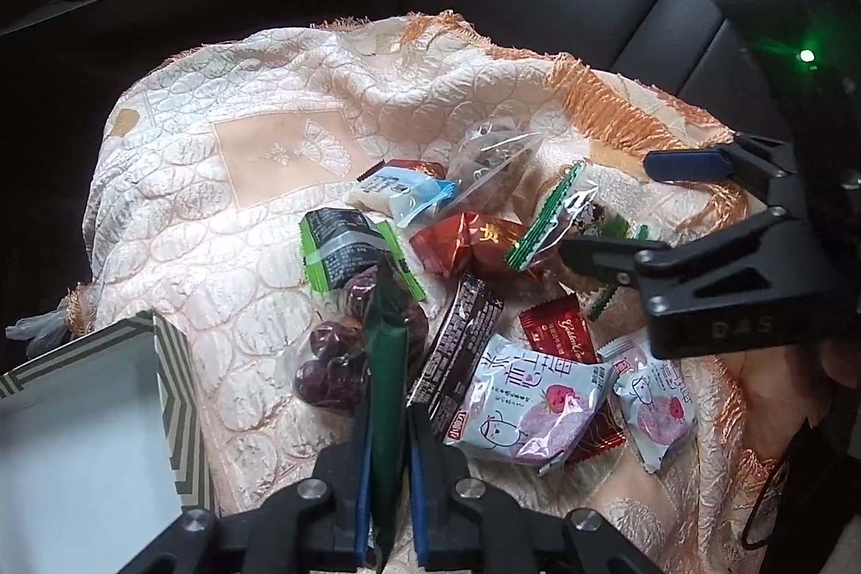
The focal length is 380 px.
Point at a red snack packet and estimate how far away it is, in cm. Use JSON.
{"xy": [474, 241], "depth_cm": 19.1}
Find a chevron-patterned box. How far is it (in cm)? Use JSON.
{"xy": [80, 453], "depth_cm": 15.4}
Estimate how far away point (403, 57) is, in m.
0.368
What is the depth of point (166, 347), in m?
0.150
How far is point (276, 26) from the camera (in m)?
0.416
